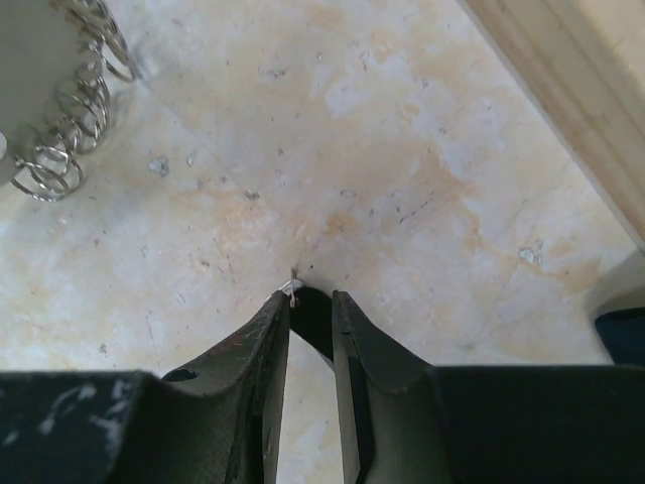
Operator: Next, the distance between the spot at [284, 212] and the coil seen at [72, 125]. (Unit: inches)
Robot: It comes to 3.9 in.
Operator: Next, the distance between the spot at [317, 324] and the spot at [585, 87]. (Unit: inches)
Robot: It comes to 5.4 in.
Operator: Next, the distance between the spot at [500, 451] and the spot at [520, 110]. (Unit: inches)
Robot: It comes to 6.9 in.
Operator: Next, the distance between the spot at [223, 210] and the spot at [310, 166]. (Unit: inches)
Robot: It comes to 1.7 in.
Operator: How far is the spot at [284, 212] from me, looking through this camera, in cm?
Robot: Depth: 17.6 cm.
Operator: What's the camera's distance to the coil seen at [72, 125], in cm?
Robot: I'd estimate 16.9 cm.
